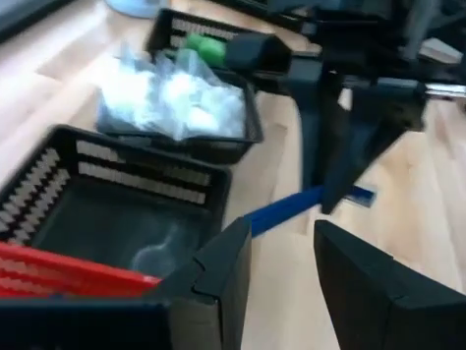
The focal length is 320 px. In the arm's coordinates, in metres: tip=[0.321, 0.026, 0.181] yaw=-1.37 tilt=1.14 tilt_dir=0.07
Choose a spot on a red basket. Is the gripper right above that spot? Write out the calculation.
Red basket: at (26, 271)
Spot straight below the gripper: below the picture
Gap right in the picture ≈ -0.126 m
Gap up in the picture ≈ 0.035 m
Picture right, in the arm's axes = (cos(yaw), sin(yaw)) = (cos(-1.37), sin(-1.37)) = (0.199, -0.980)
Picture up, in the arm's axes = (-sin(yaw), cos(yaw)) = (0.980, 0.199)
Move = gap right × picture right + gap up × picture up = -0.126 × (0.199, -0.980) + 0.035 × (0.980, 0.199) = (0.009, 0.130) m
Target = tip + move = (0.321, 0.026) + (0.009, 0.130) = (0.330, 0.156) m
Distance to move = √(0.009² + 0.130²) = 0.130 m
Lined up (within 0.02 m)? 0.130 ≥ 0.02, so no
